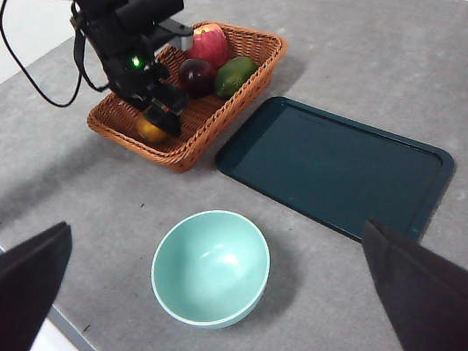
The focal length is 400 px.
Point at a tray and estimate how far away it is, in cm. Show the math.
Pixel: (333, 166)
Edge pixels: (230, 138), (436, 207)
Size in pixels = √((436 − 230)² + (207 − 138)²) = 217 px
Actual size ≈ 27.0 cm
Distance = focal length × actual size ÷ size in pixels = 400 × 27.0 ÷ 217 = 49.8 cm
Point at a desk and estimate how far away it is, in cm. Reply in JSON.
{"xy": [351, 33], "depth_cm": 69.7}
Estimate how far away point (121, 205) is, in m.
0.535
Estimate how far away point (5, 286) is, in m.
0.090
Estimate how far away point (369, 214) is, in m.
0.453
